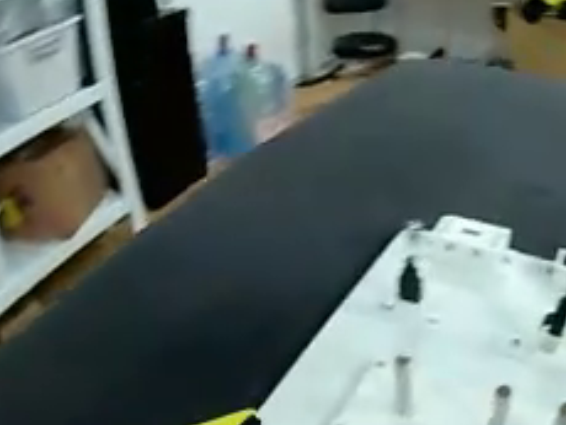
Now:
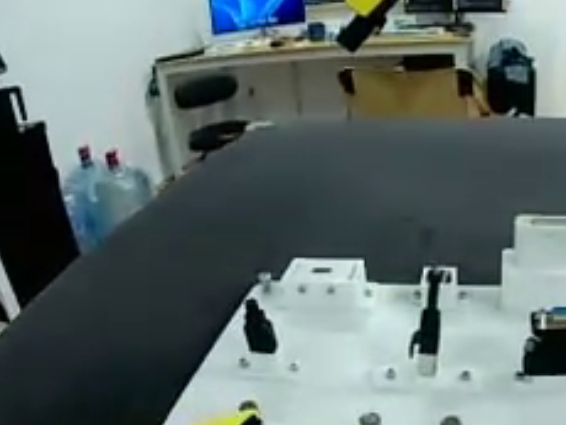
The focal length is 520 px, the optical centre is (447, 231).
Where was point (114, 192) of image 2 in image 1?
[248, 84]
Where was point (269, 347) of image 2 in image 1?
[414, 297]
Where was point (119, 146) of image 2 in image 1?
[259, 40]
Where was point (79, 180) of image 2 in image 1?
[214, 67]
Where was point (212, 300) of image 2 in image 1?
[357, 239]
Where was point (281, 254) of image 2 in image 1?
[429, 205]
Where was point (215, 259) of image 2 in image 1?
[362, 199]
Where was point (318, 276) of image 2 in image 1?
[466, 237]
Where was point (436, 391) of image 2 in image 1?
[551, 366]
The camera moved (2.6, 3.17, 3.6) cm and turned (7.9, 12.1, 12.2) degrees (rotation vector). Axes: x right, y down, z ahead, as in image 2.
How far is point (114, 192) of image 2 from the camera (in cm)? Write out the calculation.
In image 1: (248, 84)
Lens distortion: too large to triangulate
Depth by eye ≈ 163.8 cm
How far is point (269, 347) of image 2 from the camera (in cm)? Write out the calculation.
In image 1: (414, 297)
Lens distortion: too large to triangulate
Depth by eye ≈ 26.5 cm
